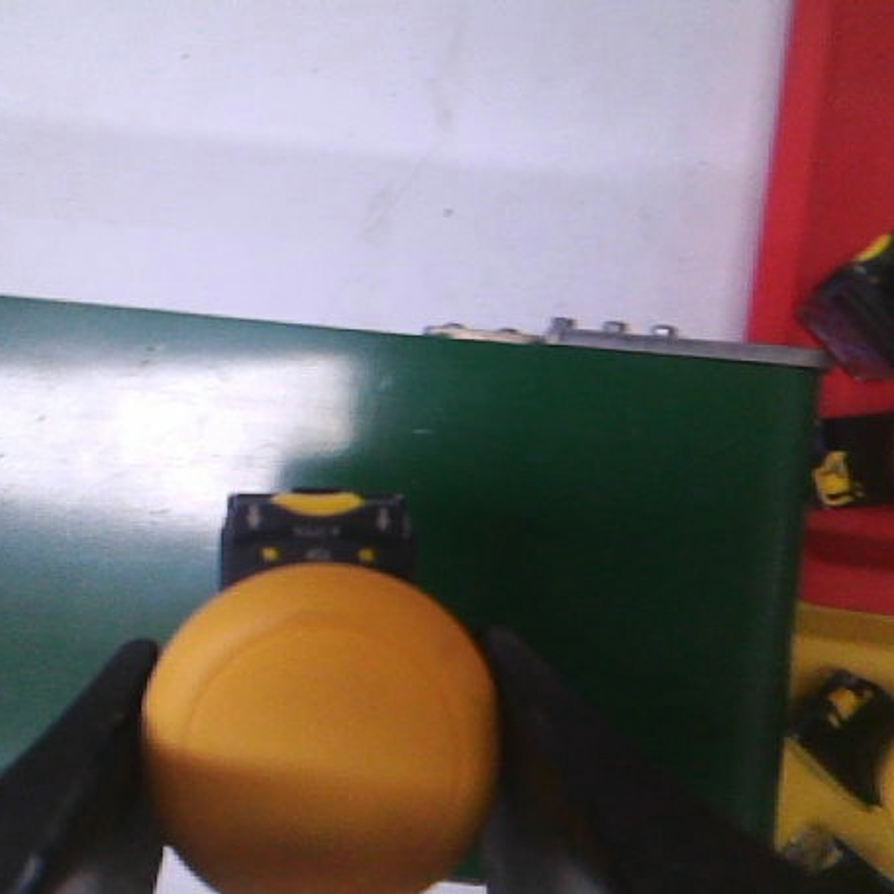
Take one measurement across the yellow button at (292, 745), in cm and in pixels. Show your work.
Actual size ≈ 3.5 cm
Edge pixels: (145, 756), (497, 731)
Size in the image = sqrt((497 - 145)^2 + (756 - 731)^2) = 353 px
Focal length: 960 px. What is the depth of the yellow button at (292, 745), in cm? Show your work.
Depth = focal length * actual size / size in the image = 960 * 3.5 / 353 = 9.5 cm
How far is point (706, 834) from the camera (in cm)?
7.3
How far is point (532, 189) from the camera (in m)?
0.340
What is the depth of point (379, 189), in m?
0.342
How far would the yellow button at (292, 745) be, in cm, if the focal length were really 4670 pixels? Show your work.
Depth = focal length * actual size / size in the image = 4670 * 3.5 / 353 = 46.3 cm
